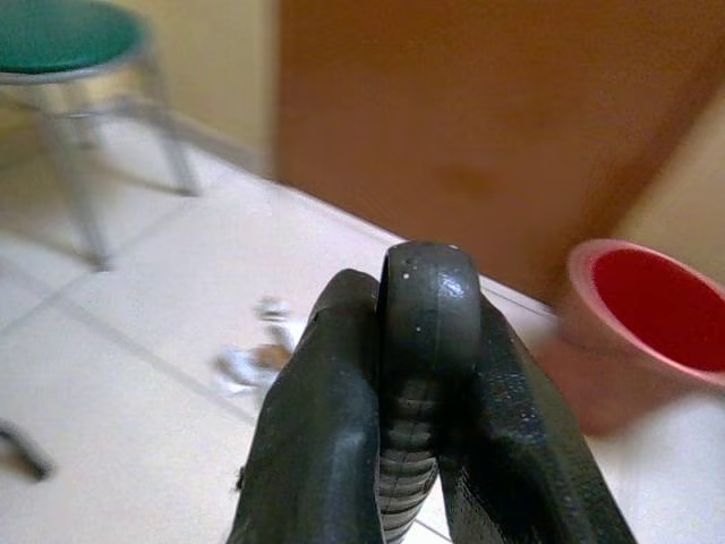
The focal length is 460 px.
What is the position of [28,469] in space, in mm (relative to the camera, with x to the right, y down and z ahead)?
(-515, 313, 710)

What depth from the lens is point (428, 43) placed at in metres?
0.873

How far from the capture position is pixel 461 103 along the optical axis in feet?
2.996

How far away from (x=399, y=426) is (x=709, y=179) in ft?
3.237

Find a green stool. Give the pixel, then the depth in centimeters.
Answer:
[69, 34], 86.2 centimeters

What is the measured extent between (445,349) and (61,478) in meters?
0.881

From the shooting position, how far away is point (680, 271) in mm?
857

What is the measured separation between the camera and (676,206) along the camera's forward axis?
86.2cm

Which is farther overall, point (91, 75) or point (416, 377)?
point (91, 75)

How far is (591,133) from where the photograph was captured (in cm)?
85.4

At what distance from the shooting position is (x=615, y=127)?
83.7cm

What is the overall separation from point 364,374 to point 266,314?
37.22 inches

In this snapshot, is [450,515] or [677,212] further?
[677,212]

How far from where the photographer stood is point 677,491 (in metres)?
0.866

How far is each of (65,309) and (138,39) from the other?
55.0 cm

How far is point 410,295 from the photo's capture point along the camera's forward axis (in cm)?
6.3

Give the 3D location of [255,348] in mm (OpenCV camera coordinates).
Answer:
(-216, 165, 924)

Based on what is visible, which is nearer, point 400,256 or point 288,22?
point 400,256
